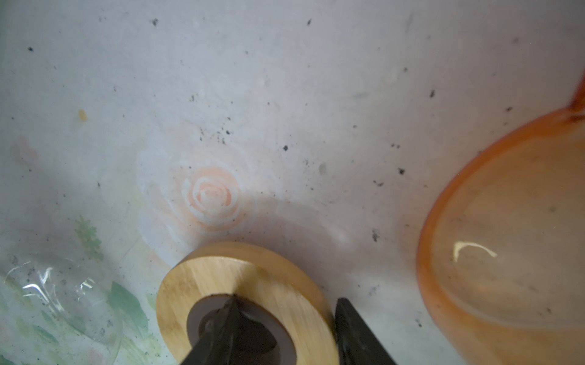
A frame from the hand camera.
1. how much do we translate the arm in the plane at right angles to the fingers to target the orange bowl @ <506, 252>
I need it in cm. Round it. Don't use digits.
right by nine centimetres and up by three centimetres
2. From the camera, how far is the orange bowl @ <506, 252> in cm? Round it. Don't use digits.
nine centimetres
